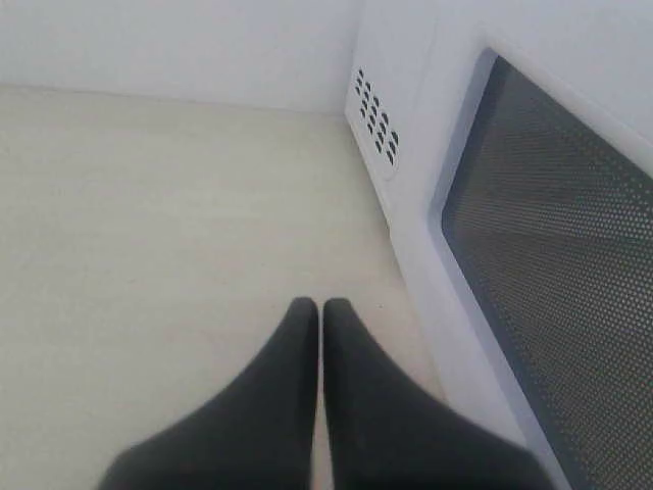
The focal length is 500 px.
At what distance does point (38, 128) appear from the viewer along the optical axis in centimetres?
55.2

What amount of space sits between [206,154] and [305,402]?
513mm

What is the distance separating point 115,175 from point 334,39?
0.310 meters

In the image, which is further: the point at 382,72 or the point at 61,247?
the point at 382,72

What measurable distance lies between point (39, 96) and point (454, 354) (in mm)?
567

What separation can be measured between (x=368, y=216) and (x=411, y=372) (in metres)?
0.189

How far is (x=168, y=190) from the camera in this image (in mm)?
489

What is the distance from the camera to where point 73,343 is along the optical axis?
1.076 feet

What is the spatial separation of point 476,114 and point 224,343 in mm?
230

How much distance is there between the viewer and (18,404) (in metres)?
0.289

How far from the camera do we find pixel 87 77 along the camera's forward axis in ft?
2.060

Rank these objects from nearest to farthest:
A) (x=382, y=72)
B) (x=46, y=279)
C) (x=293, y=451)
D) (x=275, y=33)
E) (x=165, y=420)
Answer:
(x=293, y=451) → (x=165, y=420) → (x=46, y=279) → (x=382, y=72) → (x=275, y=33)

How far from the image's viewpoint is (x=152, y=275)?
39.0 cm

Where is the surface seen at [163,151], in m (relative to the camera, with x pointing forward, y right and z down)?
(0.549, -0.175, -0.077)

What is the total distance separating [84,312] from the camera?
35.0 cm

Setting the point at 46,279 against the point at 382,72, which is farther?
the point at 382,72

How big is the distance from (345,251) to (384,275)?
4.2 cm

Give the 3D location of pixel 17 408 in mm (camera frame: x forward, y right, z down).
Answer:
(286, -173, 105)

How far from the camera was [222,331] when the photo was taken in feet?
1.162

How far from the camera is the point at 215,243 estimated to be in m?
0.432

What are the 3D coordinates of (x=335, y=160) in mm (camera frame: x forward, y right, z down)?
(592, 12, -73)

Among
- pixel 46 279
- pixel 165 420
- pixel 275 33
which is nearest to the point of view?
pixel 165 420
